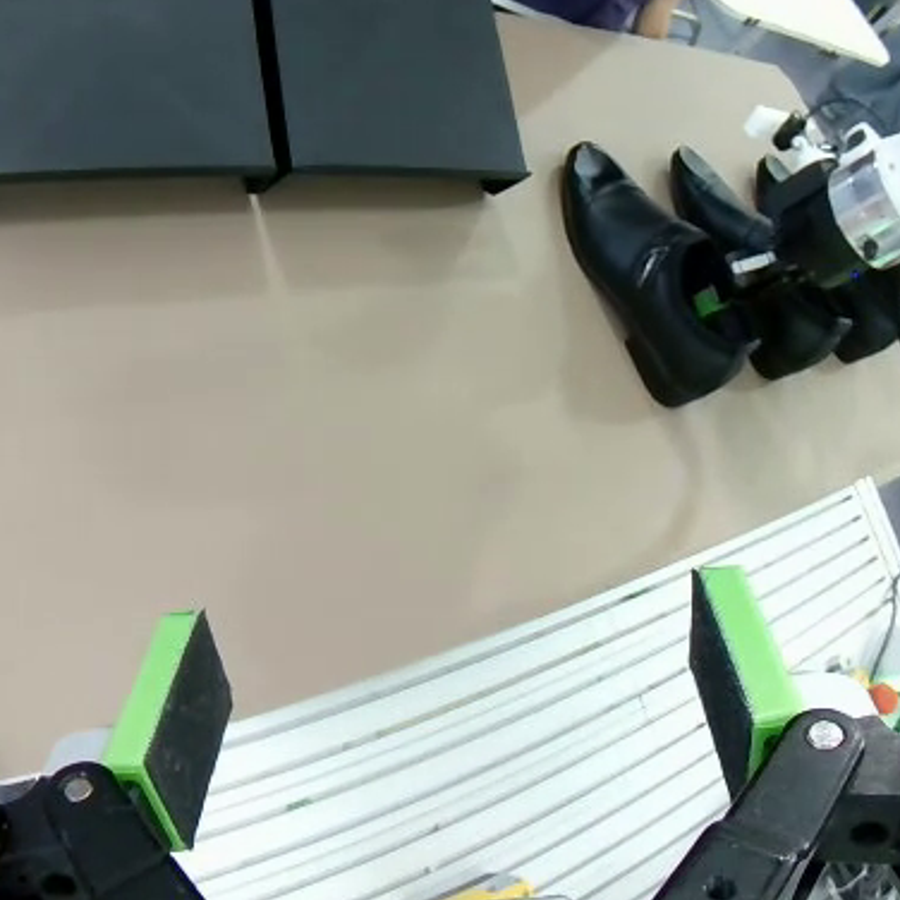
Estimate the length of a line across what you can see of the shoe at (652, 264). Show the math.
Actual size: about 10.5 cm
Edge pixels: (602, 292), (705, 235)
Size in pixels = sqrt((705 - 602)^2 + (292 - 235)^2) = 118 px
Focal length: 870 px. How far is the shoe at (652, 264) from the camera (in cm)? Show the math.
Distance = focal length * actual size / size in pixels = 870 * 10.5 / 118 = 77.4 cm
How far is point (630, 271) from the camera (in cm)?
73.5
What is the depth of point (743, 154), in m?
1.02
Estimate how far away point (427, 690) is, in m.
0.69
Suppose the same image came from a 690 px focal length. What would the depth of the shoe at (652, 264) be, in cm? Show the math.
Distance = focal length * actual size / size in pixels = 690 * 10.5 / 118 = 61.4 cm
